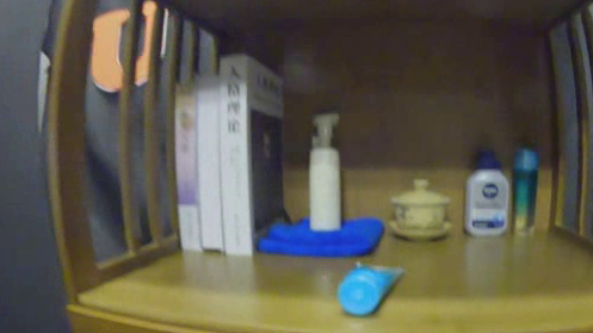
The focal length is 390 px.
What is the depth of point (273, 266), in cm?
40.1
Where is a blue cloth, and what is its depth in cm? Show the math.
Position in the image: (292, 239)
Edge pixels: (261, 238), (381, 236)
Apparent span = sqrt((381 - 261)**2 + (238 - 236)**2) = 120 px
Physical span ~ 14.5 cm
Distance = focal length * physical span / apparent span = 390 * 14.5 / 120 = 47.1 cm
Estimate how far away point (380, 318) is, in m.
0.271
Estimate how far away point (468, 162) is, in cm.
53.3
